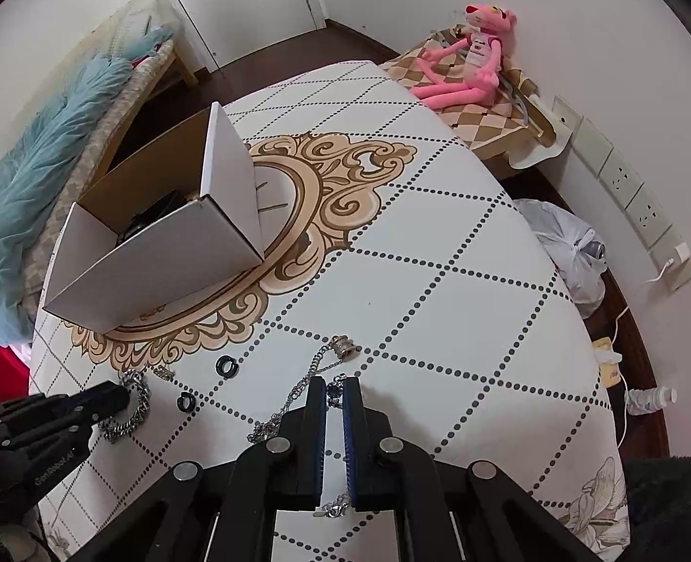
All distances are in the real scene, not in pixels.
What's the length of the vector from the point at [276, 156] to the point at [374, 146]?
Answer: 8.6 cm
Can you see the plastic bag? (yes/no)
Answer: Yes
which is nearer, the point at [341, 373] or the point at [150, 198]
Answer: The point at [341, 373]
